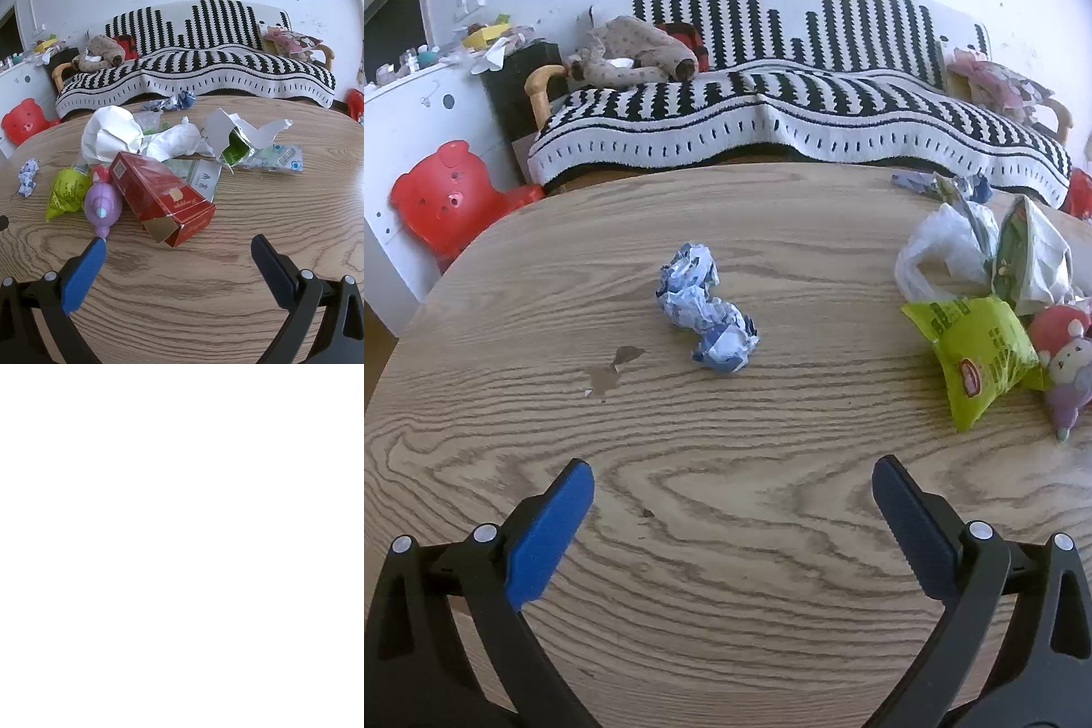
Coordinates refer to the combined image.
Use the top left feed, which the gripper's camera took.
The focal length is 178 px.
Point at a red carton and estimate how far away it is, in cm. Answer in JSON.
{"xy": [162, 197], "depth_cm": 13.6}
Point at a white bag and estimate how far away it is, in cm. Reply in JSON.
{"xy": [112, 135], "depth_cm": 17.3}
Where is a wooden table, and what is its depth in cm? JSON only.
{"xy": [178, 288], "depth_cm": 13.4}
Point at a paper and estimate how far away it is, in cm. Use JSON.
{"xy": [27, 176], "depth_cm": 24.8}
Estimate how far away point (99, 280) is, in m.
0.144
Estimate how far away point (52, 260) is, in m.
0.161
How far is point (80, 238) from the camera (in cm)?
17.7
